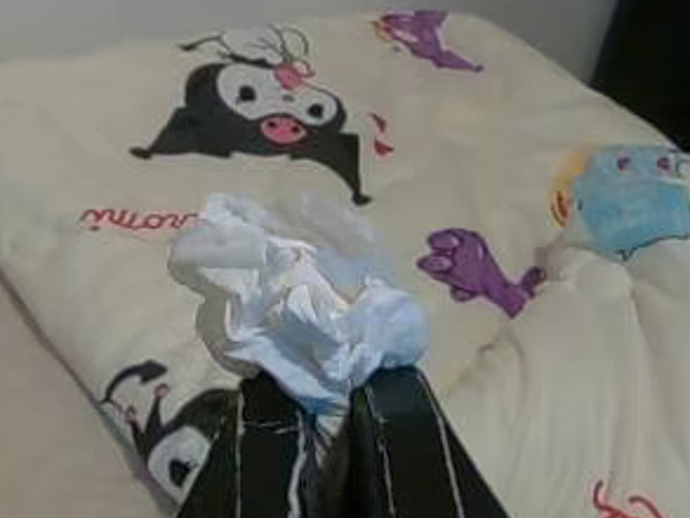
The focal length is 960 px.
**How far from the camera would you say the crumpled white tissue at 297,293 is?
(1) 3.9 inches
(2) 2.3 inches**
(1) 3.9 inches

**camera to the spot at pixel 662,512 distance pls
(1) 11.1 inches
(2) 20.4 inches**
(2) 20.4 inches

**I'd like the distance from the camera to the spot at pixel 498,286.
(1) 15.8 inches
(2) 27.5 inches
(3) 9.0 inches**
(2) 27.5 inches

**Between the spot at pixel 321,283 and the spot at pixel 573,264, what's closest to the camera?
(1) the spot at pixel 573,264
(2) the spot at pixel 321,283**
(2) the spot at pixel 321,283

**What's the range from the camera to the spot at pixel 681,222?
(1) 6.5 inches
(2) 16.7 inches
(3) 26.7 inches
(4) 10.4 inches**
(3) 26.7 inches

**what depth is the spot at pixel 347,304 at
(1) 5.9 inches
(2) 3.9 inches**
(2) 3.9 inches

**Give the depth of the spot at pixel 580,238 relative to the camera.
(1) 126.8 inches
(2) 27.3 inches
(3) 273.3 inches
(4) 58.9 inches**
(2) 27.3 inches

